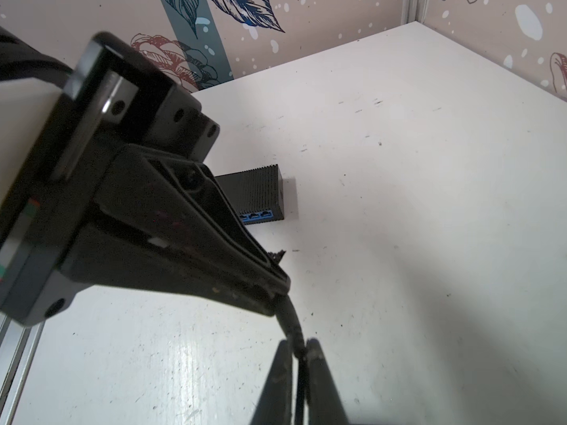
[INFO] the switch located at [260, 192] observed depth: 0.32m
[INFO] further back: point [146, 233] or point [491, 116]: Point [491, 116]
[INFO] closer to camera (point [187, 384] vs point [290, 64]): Point [187, 384]
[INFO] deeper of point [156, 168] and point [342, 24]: Point [342, 24]
